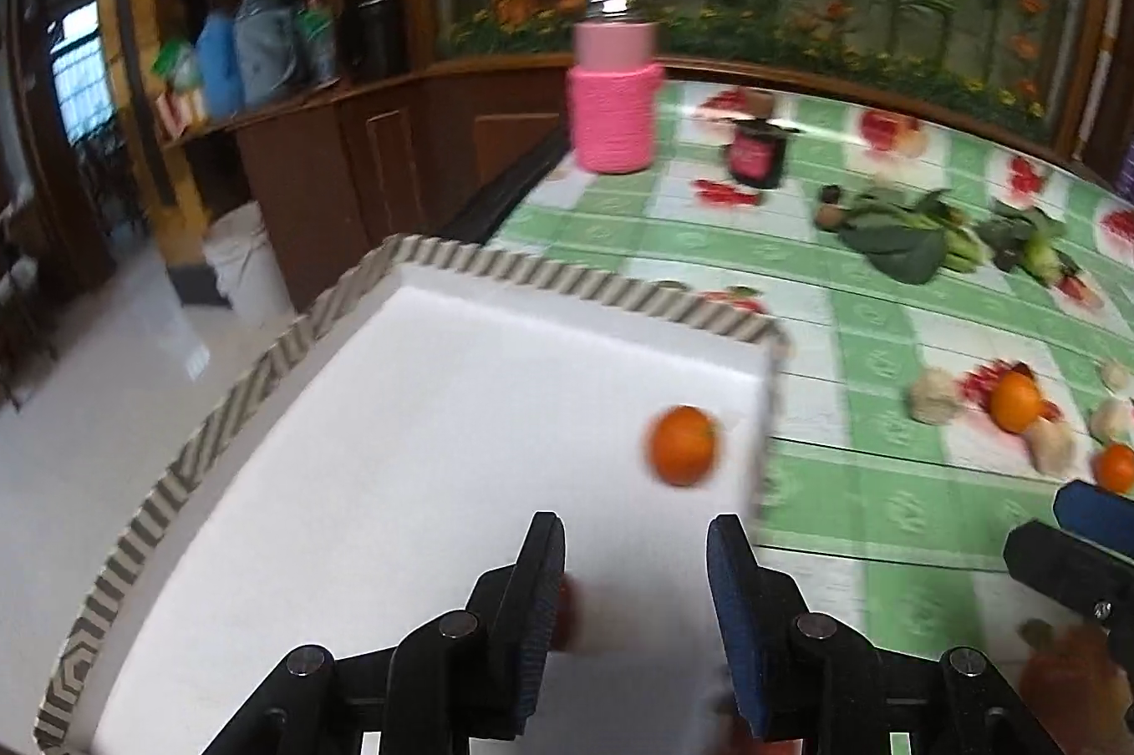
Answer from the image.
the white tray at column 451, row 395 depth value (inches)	9.3
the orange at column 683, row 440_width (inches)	1.1
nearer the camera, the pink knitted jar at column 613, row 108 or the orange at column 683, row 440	orange
